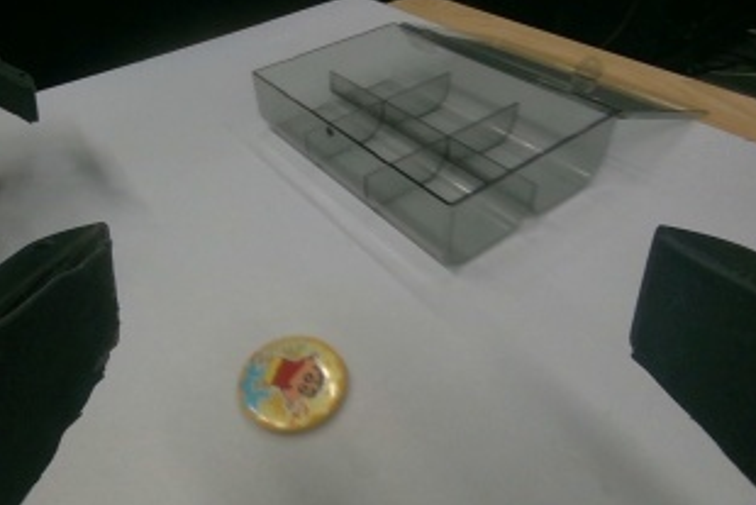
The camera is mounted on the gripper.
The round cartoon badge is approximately 4 cm in width.
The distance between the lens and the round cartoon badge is 21 cm.
